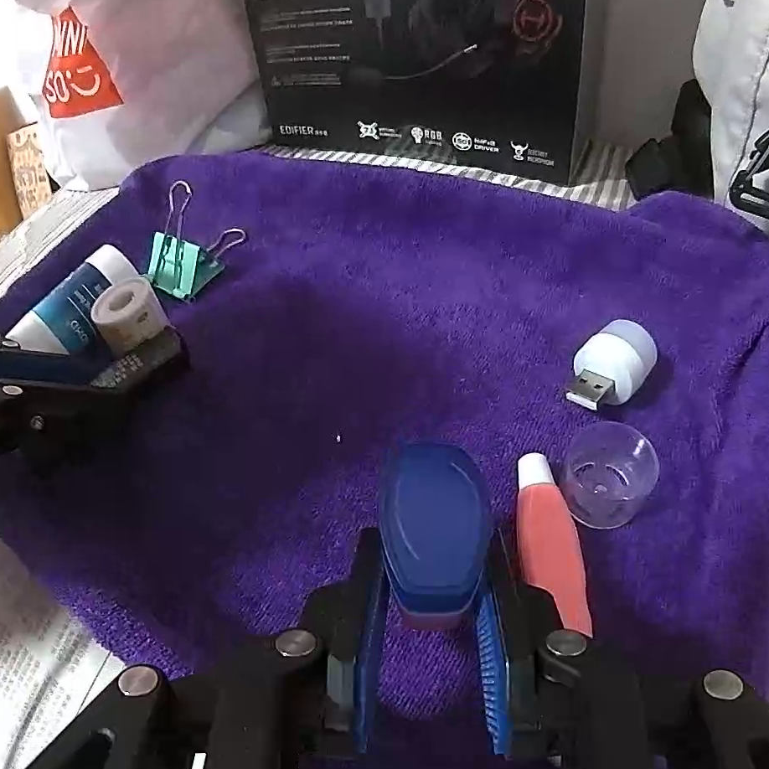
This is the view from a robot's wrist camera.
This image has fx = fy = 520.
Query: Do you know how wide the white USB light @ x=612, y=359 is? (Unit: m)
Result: 0.023 meters
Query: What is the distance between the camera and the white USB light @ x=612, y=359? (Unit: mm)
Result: 158 millimeters
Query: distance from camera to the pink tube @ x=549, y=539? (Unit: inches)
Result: 5.2 inches
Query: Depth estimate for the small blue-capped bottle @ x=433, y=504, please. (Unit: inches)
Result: 3.9 inches
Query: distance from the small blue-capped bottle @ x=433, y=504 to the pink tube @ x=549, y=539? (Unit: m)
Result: 0.047 meters
